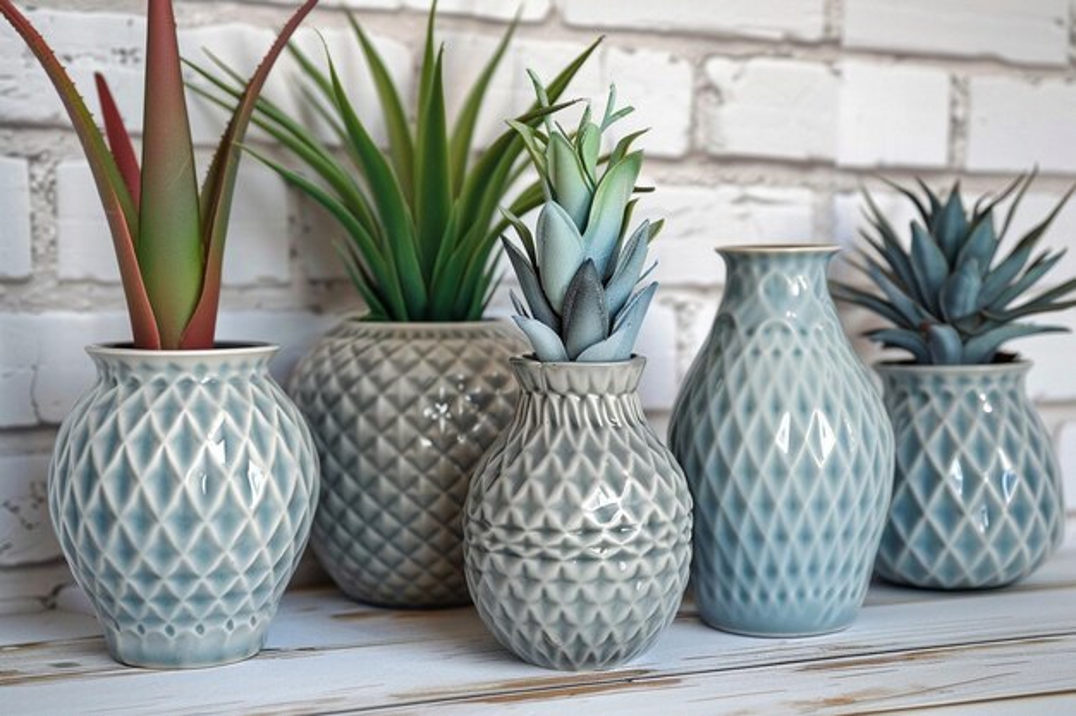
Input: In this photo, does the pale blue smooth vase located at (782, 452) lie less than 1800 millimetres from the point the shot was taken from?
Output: Yep
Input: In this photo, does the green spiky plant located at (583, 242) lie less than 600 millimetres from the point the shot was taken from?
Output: Nope
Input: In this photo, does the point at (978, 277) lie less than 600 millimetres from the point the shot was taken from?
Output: Nope
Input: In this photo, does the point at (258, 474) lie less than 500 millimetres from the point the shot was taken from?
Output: Nope
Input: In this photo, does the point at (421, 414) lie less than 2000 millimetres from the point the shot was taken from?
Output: Yep
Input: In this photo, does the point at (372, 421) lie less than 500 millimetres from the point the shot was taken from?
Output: Nope
